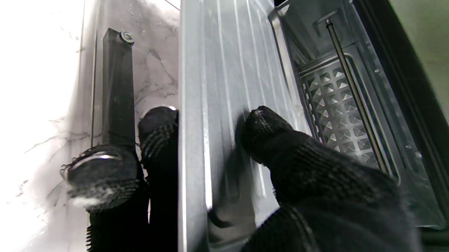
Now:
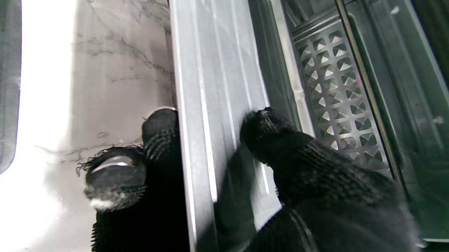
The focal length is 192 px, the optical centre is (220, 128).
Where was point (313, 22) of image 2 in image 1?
[319, 60]
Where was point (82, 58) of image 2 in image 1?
[158, 101]
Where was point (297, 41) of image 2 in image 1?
[305, 74]
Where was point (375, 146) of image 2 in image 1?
[374, 163]
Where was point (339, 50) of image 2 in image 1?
[342, 83]
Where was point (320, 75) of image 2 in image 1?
[326, 103]
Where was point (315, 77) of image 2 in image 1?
[323, 105]
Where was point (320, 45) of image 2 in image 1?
[325, 78]
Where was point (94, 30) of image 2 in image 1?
[163, 79]
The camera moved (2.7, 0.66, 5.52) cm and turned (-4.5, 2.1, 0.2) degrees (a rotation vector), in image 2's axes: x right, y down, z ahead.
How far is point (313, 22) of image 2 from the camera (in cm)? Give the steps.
Same point in image 1: (319, 60)
Lens distortion: small
Without the rotation = (319, 60) rotated by (4.5, -2.1, -0.2) degrees = (313, 44)
Disparity in y = 44 − 22 = 22 px
Pixels from centre = 44 − 128 = -84 px
Depth = (focal length × move down − pixels from centre × move ahead) / disparity = (192 × 0.66 − (-84) × 5.52) / 22 = (126.72 − (-463.68)) / 22 = 590.4 / 22 = 26.8 cm
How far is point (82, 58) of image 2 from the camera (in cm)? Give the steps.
Same point in image 1: (158, 101)
Lens distortion: small
Without the rotation = (158, 101) rotated by (4.5, -2.1, -0.2) degrees = (149, 85)
Disparity in x = 149 − 82 = 67 px
Pixels from centre = 149 − 220 = -71 px
Depth = (focal length × move right − pixels from centre × move ahead) / disparity = (192 × 2.7 − (-71) × 5.52) / 67 = (518.4 − (-391.92)) / 67 = 910.32 / 67 = 13.6 cm
